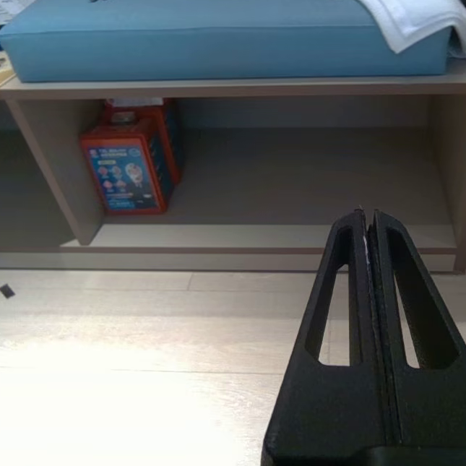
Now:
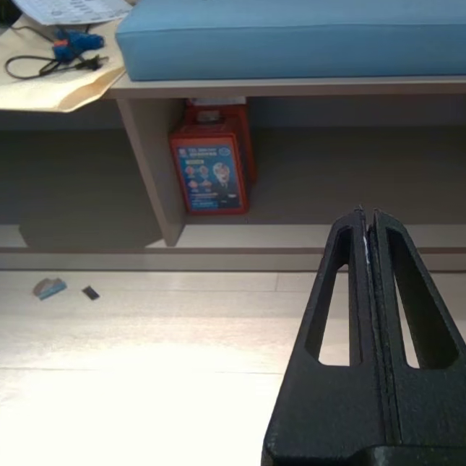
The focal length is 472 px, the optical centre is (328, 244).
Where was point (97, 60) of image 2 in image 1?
out of view
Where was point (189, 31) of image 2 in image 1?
[70, 34]
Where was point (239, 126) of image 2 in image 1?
[154, 127]
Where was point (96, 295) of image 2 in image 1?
[11, 293]
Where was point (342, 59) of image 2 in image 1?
[223, 61]
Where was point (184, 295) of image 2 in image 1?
[97, 294]
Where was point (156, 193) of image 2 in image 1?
[61, 193]
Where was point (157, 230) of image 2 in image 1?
[69, 230]
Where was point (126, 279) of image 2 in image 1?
[43, 277]
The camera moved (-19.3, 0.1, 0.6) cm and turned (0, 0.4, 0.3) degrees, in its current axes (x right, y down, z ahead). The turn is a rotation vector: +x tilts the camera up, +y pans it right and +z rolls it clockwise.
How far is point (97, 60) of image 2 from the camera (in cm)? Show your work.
Match in image 1: out of view, so can't triangulate
Depth by eye ≈ 79.8 cm
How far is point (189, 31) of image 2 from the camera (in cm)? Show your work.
Match in image 1: (70, 34)
Lens distortion: small
Without the rotation = (70, 34) rotated by (0, -0.4, -0.3) degrees = (65, 35)
Shift in x = 65 - 189 = -124 px
Pixels from centre = 65 - 328 = -263 px
Depth = (focal length * move right - pixels from centre * move ahead) / shift = (472 * (-19.3) - (-263) * 0.6) / (-124) = (-9109.6 - (-157.8)) / (-124) = -8951.8 / (-124) = 72.2 cm
